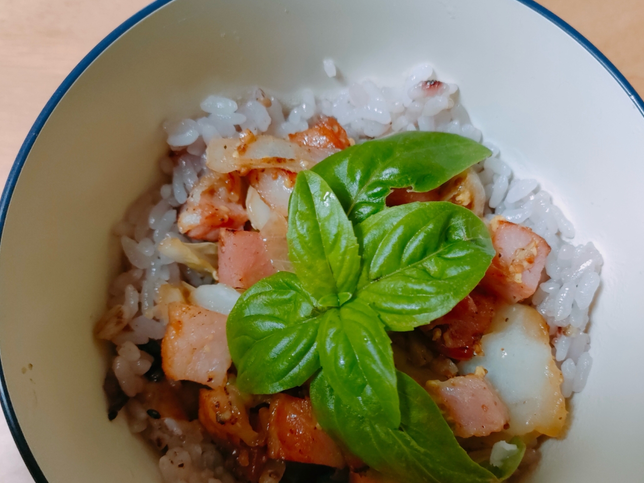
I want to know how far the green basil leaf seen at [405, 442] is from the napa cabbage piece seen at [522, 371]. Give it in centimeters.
4.3 cm.
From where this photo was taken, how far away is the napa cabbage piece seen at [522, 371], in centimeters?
20.2 cm.
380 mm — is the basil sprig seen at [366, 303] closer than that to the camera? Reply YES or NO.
YES.
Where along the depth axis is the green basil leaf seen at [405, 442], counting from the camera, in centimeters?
17.4 cm.
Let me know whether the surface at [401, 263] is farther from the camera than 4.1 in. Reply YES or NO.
YES.
